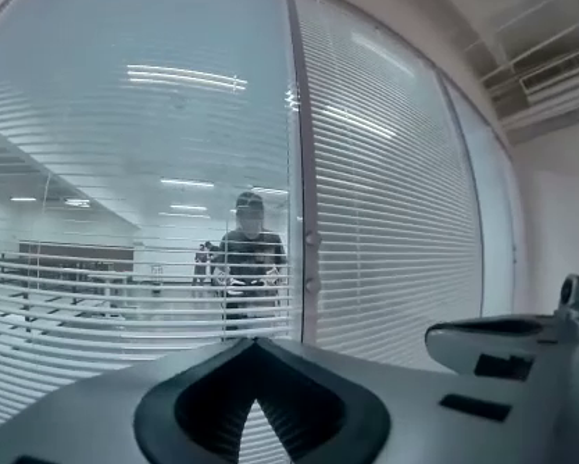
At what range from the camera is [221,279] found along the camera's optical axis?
36.5 centimetres

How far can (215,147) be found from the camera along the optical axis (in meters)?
0.390

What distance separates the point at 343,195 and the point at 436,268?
48.7 centimetres

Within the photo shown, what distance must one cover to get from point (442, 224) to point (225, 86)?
2.797ft

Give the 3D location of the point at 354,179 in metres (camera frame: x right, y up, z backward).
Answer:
(0.172, 0.136, -0.542)

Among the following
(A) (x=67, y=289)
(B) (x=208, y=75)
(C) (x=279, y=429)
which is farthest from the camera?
(B) (x=208, y=75)

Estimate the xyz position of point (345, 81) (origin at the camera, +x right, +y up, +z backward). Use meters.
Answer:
(0.190, 0.479, -0.595)

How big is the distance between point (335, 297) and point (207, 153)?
41.8cm

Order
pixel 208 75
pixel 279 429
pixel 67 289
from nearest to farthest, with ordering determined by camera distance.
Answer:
pixel 279 429 → pixel 67 289 → pixel 208 75

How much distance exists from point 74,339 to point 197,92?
1.811 feet

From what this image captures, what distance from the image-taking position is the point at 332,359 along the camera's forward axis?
8.1 cm

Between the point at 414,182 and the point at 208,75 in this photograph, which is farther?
the point at 414,182

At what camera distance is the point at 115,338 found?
0.260 m

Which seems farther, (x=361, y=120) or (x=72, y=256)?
(x=361, y=120)

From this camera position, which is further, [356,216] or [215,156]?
[356,216]

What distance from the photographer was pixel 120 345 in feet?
0.859

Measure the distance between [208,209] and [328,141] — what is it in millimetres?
345

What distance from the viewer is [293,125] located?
0.475 meters

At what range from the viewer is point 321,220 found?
0.473 m

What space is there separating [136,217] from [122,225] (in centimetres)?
2.9

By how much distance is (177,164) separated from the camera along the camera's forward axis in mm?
352

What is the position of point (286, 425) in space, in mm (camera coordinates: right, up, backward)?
(2, -90, -76)

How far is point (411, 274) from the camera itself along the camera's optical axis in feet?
2.012
